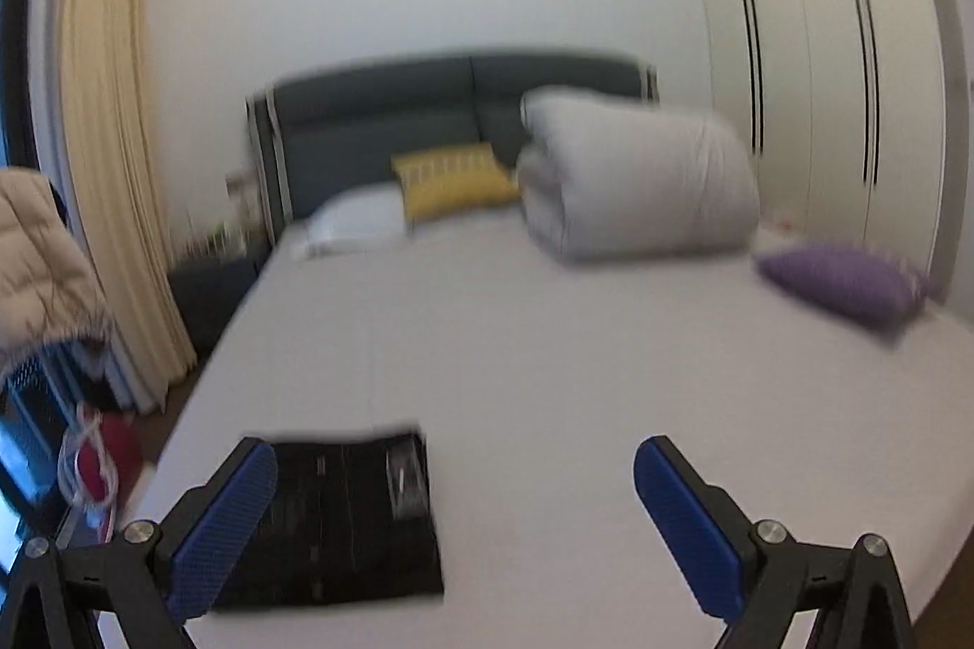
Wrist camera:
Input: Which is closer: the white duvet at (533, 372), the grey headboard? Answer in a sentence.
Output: Of the white duvet at (533, 372) and the grey headboard, the camera is closer to the white duvet.
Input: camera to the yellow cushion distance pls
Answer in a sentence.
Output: The distance from the camera to the yellow cushion is 1.47 meters.
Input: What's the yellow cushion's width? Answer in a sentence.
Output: The span of the yellow cushion from edge to edge is 0.37 meters.
